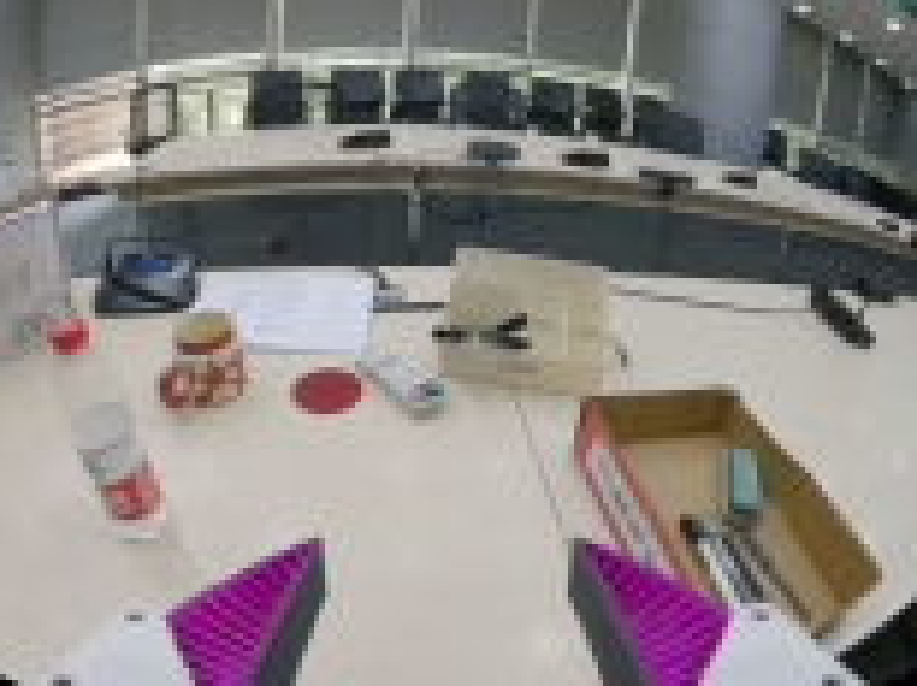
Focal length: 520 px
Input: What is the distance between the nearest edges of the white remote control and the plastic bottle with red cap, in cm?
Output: 29.3
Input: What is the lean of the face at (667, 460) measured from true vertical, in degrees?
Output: 90
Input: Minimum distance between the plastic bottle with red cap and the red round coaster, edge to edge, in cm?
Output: 22.3
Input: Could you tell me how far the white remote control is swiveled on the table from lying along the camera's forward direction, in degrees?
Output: 46
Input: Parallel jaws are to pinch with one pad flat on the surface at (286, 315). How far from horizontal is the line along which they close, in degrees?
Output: 87
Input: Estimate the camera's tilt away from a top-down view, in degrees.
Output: 58
